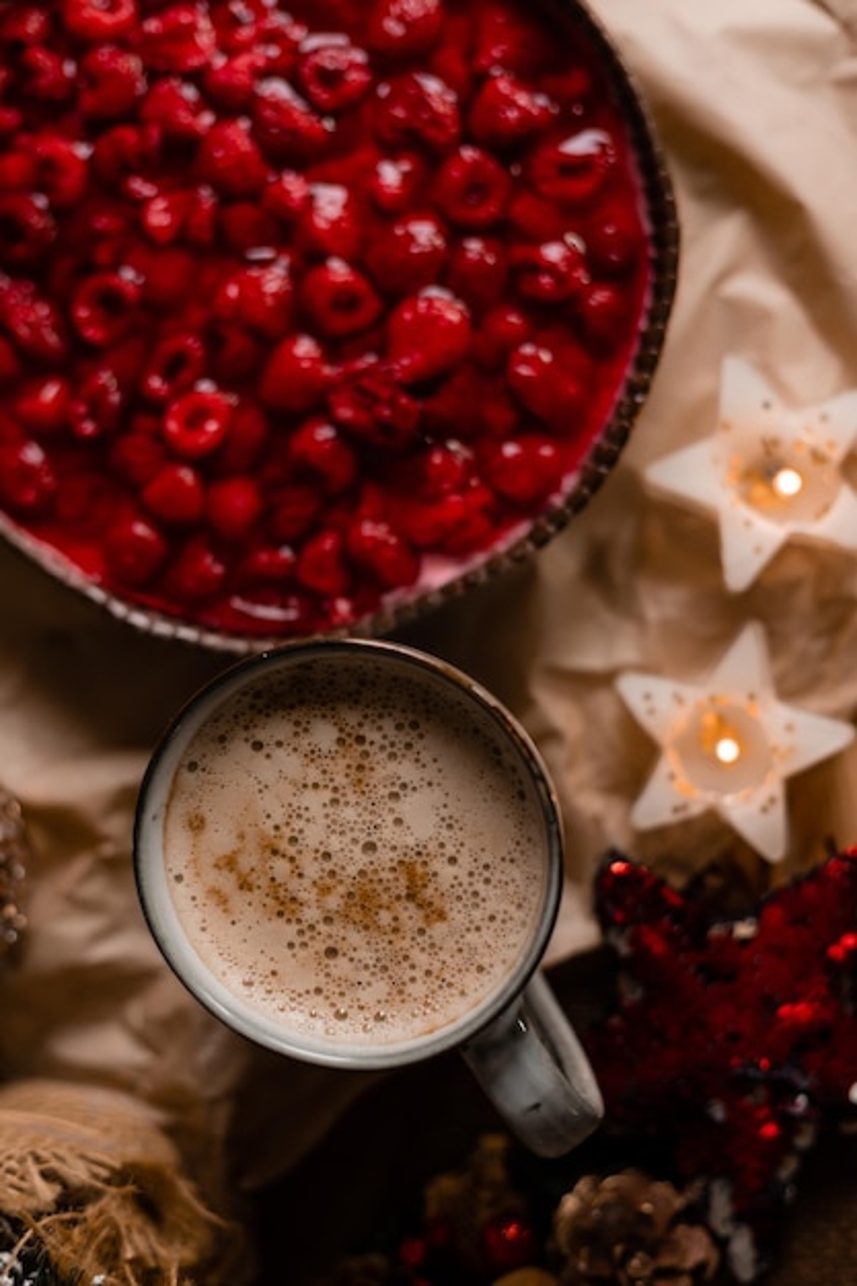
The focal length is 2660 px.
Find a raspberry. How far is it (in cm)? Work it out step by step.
Position in the image: (428, 335)
Edges: (401, 379), (453, 296)
Size in pixels = sqrt((453 - 401)^2 + (379 - 296)^2) = 98 px
Physical size: about 2.1 cm
Depth = focal length * physical size / size in pixels = 2660 * 2.1 / 98 = 57.0 cm
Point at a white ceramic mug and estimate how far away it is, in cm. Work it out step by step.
Position in the image: (368, 874)
Edges: (208, 685), (586, 1132)
Size in pixels = sqrt((586 - 208)^2 + (1132 - 685)^2) = 585 px
Physical size: about 11.9 cm
Depth = focal length * physical size / size in pixels = 2660 * 11.9 / 585 = 54.1 cm
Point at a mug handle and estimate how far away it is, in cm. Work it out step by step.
Position in the image: (537, 1073)
Edges: (512, 1005), (568, 1151)
Size in pixels = sqrt((568 - 512)^2 + (1151 - 1005)^2) = 156 px
Physical size: about 3.0 cm
Depth = focal length * physical size / size in pixels = 2660 * 3.0 / 156 = 51.2 cm
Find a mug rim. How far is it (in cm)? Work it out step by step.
Position in the image: (192, 958)
Edges: (167, 724), (508, 1007)
Size in pixels = sqrt((508 - 167)^2 + (1007 - 724)^2) = 443 px
Physical size: about 8.9 cm
Depth = focal length * physical size / size in pixels = 2660 * 8.9 / 443 = 53.4 cm
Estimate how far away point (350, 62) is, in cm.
57.8
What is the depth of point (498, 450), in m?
0.58
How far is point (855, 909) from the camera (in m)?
0.59
